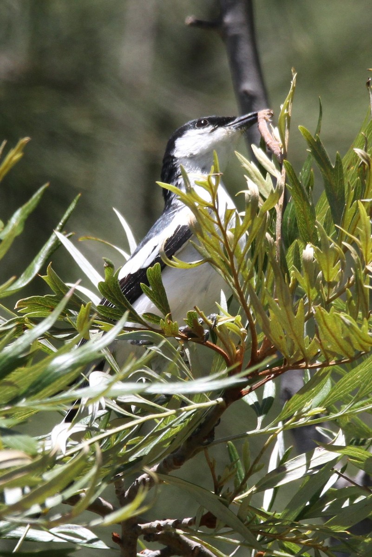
farther of the black and white bird at (179, 223) and the spot at (298, 23) = spot at (298, 23)
the spot at (101, 155) distance to camera (millimetres) = 571
the spot at (11, 100) range from camera (millimetres) = 526
the spot at (90, 143) z-depth (millimetres) = 561
distance from the black and white bird at (179, 223) to the spot at (11, 100) (millimetres) = 173
distance the spot at (298, 23) to the spot at (101, 155) (millimetres) = 141
